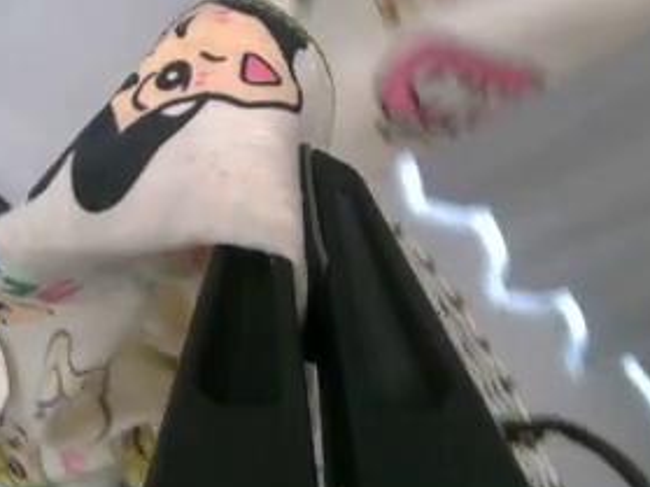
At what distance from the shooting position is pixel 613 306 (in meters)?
1.308

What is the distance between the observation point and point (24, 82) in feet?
2.981

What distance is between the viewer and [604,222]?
1.184 m

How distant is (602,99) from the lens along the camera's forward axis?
1032 mm

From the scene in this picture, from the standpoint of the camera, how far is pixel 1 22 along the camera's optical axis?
0.917m

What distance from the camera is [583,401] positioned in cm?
131.8

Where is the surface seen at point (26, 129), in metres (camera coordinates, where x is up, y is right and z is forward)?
(0.142, -0.370, 0.890)

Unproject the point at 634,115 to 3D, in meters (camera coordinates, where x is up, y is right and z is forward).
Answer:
(0.171, 0.404, 1.038)

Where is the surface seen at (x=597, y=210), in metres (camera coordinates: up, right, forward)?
(0.052, 0.400, 1.175)

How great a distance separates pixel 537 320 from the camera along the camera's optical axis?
51.78 inches

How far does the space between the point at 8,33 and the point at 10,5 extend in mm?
45

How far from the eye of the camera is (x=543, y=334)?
131.3 cm

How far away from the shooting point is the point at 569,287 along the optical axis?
1.308 metres
